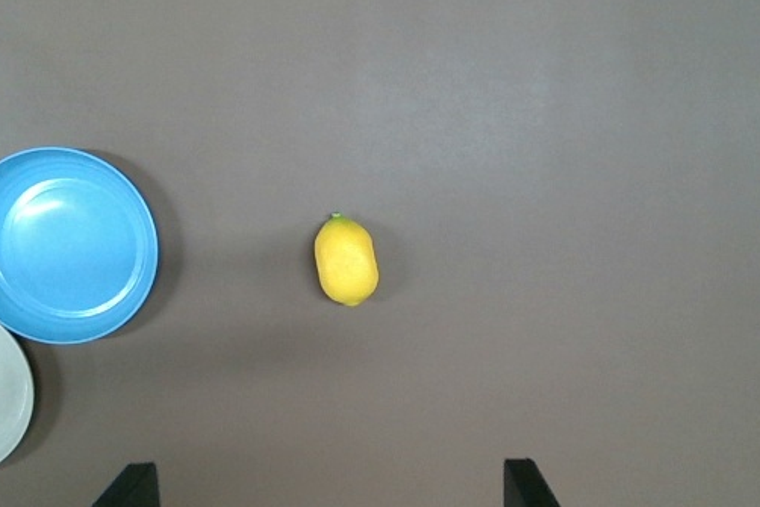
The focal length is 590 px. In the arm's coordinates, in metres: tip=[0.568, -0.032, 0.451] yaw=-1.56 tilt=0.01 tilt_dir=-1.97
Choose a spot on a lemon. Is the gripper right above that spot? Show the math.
Lemon: at (345, 261)
Spot straight below the gripper: (351, 268)
Offset right in the image ≈ -0.005 m
Offset up in the image ≈ 0.007 m
Image right, in the arm's axes = (cos(yaw), sin(yaw)) = (cos(-1.56), sin(-1.56)) = (0.011, -1.000)
Image up, in the arm's axes = (-sin(yaw), cos(yaw)) = (1.000, 0.011)
Move = offset right × image right + offset up × image up = -0.005 × (0.011, -1.000) + 0.007 × (1.000, 0.011) = (0.007, 0.005) m
Goal = tip + move = (0.568, -0.032) + (0.007, 0.005) = (0.575, -0.027) m
Length of the move = √(0.007² + 0.005²) = 0.009 m
Lined up (within 0.02 m)? 0.009 < 0.02, so yes
